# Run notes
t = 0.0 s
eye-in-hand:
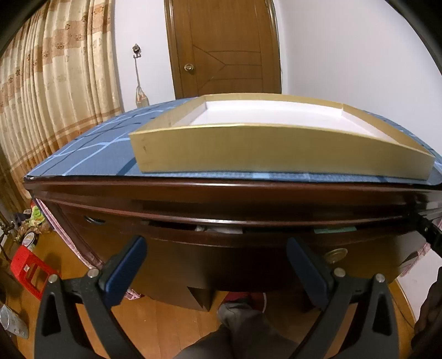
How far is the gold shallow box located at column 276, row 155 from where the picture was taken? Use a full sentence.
Judging by eye, the gold shallow box located at column 276, row 155 is 8.6 cm from the camera.
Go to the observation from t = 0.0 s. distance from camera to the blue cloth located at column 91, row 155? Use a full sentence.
Looking through the camera, the blue cloth located at column 91, row 155 is about 16.9 cm away.
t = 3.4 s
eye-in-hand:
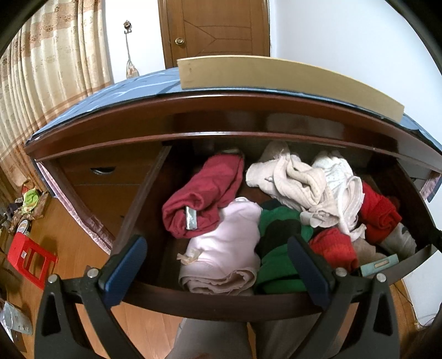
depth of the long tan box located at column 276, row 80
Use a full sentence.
The range from the camera to the long tan box located at column 276, row 80 is 12.9 cm.
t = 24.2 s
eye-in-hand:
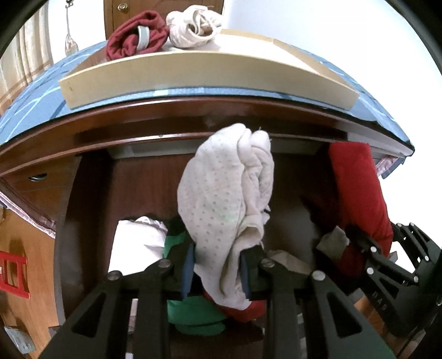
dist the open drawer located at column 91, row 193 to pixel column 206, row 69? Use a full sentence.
The estimated distance from pixel column 206, row 69 to the open drawer located at column 91, row 193 is 19.7 cm.
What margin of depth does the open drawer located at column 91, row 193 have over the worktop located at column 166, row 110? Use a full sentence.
Along the optical axis, the open drawer located at column 91, row 193 is offset behind the worktop located at column 166, row 110 by 5.8 cm.
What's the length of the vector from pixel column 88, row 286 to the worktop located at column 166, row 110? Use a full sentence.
distance from pixel column 88, row 286 to the worktop located at column 166, row 110 is roughly 20.3 cm
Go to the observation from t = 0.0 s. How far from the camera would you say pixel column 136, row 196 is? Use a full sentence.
The depth of pixel column 136, row 196 is 10.5 cm.
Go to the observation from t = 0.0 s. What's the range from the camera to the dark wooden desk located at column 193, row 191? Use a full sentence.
Along the camera's viewing axis, the dark wooden desk located at column 193, row 191 is 9.4 cm out.
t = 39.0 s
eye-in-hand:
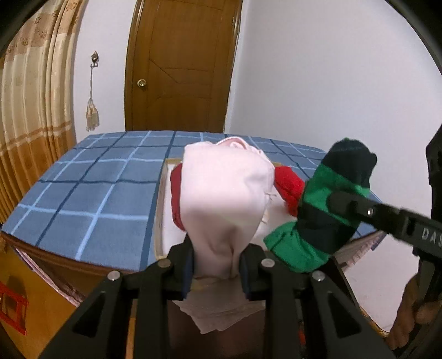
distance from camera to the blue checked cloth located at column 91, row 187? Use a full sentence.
The blue checked cloth located at column 91, row 187 has a depth from the camera of 30.3 cm.
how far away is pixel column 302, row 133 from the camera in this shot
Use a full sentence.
The depth of pixel column 302, row 133 is 89.9 cm.
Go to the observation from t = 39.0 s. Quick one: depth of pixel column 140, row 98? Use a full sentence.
The depth of pixel column 140, row 98 is 105.6 cm.
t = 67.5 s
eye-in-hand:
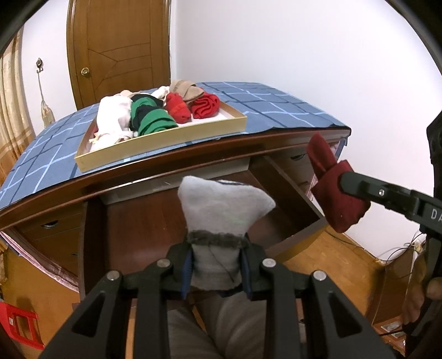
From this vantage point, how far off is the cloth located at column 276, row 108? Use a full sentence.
The distance from the camera to the cloth located at column 276, row 108 is 43.5 cm.
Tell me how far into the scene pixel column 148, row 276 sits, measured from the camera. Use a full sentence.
The photo places pixel column 148, row 276 at a depth of 6.6 cm.
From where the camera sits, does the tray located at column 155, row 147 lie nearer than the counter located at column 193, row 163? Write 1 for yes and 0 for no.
1
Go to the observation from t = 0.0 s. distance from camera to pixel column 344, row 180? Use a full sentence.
From where the picture was taken, pixel column 344, row 180 is about 7.9 cm away.
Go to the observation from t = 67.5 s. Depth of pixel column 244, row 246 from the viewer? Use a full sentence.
Pixel column 244, row 246 has a depth from the camera of 9.1 cm.
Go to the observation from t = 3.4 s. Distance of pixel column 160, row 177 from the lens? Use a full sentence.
Pixel column 160, row 177 has a depth from the camera of 16.7 cm.
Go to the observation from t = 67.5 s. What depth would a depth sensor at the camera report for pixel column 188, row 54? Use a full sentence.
The distance between the camera and pixel column 188, row 54 comes out to 107.9 cm.
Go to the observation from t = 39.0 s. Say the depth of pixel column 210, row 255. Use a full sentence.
In camera coordinates, pixel column 210, row 255 has a depth of 9.8 cm.
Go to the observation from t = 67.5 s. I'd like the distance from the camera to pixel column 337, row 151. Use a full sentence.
In camera coordinates, pixel column 337, row 151 has a depth of 53.3 cm.
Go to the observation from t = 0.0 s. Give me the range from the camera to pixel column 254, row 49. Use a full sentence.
The distance between the camera and pixel column 254, row 49 comes out to 102.8 cm.
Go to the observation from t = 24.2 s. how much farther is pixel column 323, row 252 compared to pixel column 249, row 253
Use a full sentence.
The camera's distance to pixel column 323, row 252 is greater than its distance to pixel column 249, row 253 by 11.9 cm.
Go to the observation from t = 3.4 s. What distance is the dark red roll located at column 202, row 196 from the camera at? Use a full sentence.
In camera coordinates, the dark red roll located at column 202, row 196 has a depth of 15.3 cm.
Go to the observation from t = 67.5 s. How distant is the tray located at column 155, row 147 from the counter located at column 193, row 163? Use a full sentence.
The segment joining the counter located at column 193, row 163 and the tray located at column 155, row 147 has a length of 7.7 cm.
